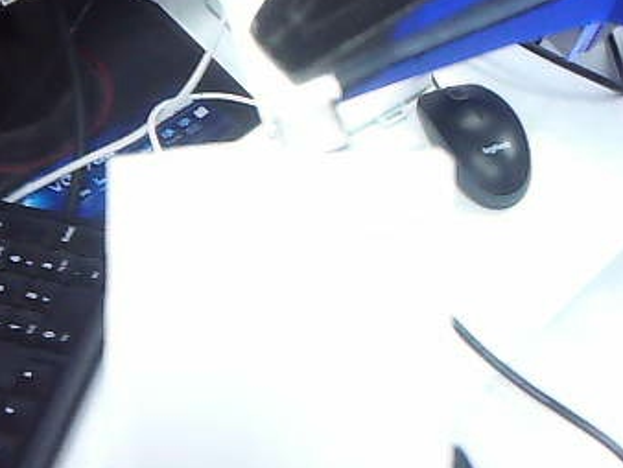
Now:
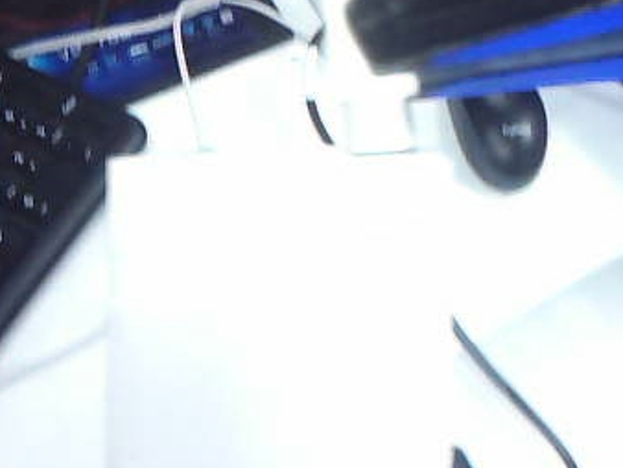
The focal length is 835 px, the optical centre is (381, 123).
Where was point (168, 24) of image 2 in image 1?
[144, 132]
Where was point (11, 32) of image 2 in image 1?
[2, 180]
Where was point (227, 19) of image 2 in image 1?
[202, 113]
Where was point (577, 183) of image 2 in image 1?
[572, 182]
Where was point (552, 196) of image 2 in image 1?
[549, 200]
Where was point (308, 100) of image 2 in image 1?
hidden
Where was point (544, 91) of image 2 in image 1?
[520, 103]
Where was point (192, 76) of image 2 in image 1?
hidden
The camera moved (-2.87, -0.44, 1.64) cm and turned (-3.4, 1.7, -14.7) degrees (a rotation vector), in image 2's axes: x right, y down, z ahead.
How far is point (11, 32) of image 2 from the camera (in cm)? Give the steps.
Same point in image 1: (2, 180)
Lens distortion: small
Without the rotation = (2, 180) rotated by (3.4, -1.7, 14.7) degrees = (-24, 29)
Shift in x = -24 - 11 = -35 px
Pixels from centre = -24 - 381 = -405 px
Depth = (focal length × move right - pixels from centre × move ahead) / shift = (835 × (-2.87) - (-405) × 1.64) / (-35) = (-2396.45 - (-664.2)) / (-35) = -1732.25 / (-35) = 49.5 cm
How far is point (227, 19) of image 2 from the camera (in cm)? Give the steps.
Same point in image 1: (202, 113)
Lens distortion: small
Without the rotation = (202, 113) rotated by (3.4, -1.7, 14.7) degrees = (190, 15)
Shift in x = 190 - 227 = -37 px
Pixels from centre = 190 - 381 = -191 px
Depth = (focal length × move right - pixels from centre × move ahead) / shift = (835 × (-2.87) - (-191) × 1.64) / (-37) = (-2396.45 - (-313.24)) / (-37) = -2083.21 / (-37) = 56.3 cm
